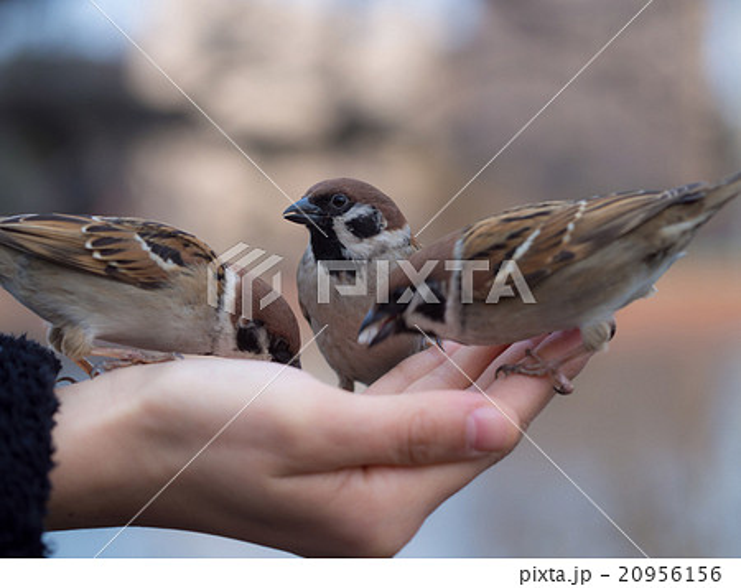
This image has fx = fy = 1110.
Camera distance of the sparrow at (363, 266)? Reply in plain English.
Roughly 34.2 cm from the viewpoint.
